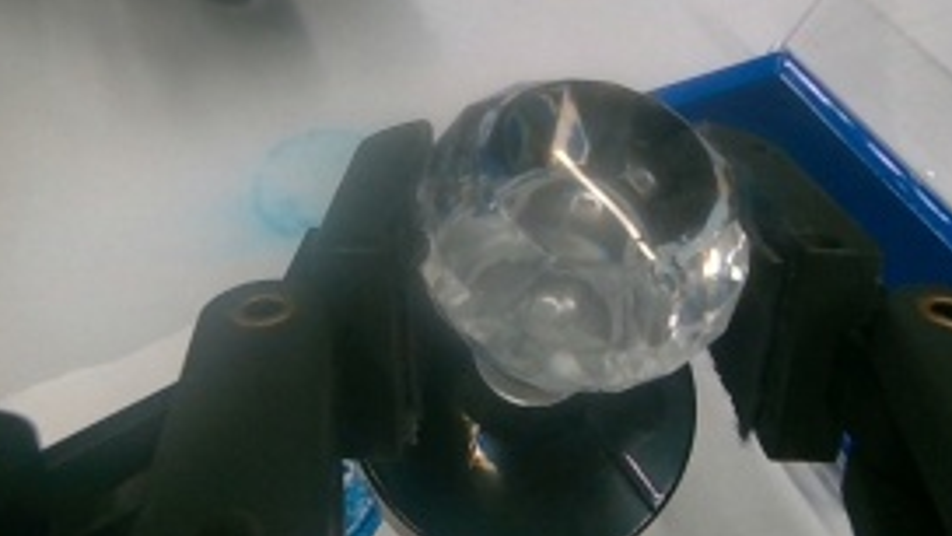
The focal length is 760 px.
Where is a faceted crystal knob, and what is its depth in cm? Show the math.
Pixel: (586, 260)
Edges: (552, 85), (611, 391)
Size in the image = sqrt((611 - 552)**2 + (391 - 85)**2) = 312 px
Real size ~ 3.5 cm
Distance from the camera = focal length * real size / size in the image = 760 * 3.5 / 312 = 8.5 cm
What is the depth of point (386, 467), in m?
0.099
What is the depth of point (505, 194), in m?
0.084
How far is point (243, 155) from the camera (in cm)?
24.8
